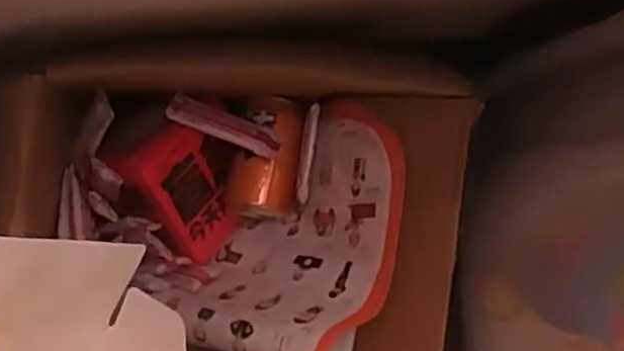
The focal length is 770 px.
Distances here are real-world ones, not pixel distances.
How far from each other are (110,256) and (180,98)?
0.805ft

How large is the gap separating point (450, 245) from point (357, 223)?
8.1 centimetres

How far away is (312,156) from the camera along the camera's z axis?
742mm

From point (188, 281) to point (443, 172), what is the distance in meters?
0.267

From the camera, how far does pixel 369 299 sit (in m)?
0.628

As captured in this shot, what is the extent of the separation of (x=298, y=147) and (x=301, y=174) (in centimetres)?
3.1

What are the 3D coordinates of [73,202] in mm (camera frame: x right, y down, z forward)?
(-228, 26, 721)

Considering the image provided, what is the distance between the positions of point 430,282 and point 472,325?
305mm

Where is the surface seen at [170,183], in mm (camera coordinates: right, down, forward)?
(-134, 8, 724)

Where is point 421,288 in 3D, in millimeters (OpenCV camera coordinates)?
(89, 93, 645)

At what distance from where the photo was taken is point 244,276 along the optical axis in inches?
28.88

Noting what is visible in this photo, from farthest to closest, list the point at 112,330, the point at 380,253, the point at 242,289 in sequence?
the point at 242,289, the point at 380,253, the point at 112,330

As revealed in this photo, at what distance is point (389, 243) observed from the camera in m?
0.632

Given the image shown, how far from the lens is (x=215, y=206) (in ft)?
2.513

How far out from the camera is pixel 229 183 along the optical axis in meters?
0.770

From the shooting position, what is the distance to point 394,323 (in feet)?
2.134

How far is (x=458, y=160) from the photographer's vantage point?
641mm

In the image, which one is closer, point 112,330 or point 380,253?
point 112,330

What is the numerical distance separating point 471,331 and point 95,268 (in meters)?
0.541

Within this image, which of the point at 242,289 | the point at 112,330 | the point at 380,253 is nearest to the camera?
the point at 112,330

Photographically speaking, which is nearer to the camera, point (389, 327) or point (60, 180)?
point (389, 327)

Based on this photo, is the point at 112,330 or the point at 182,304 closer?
the point at 112,330

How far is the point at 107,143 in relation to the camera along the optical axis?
722 mm
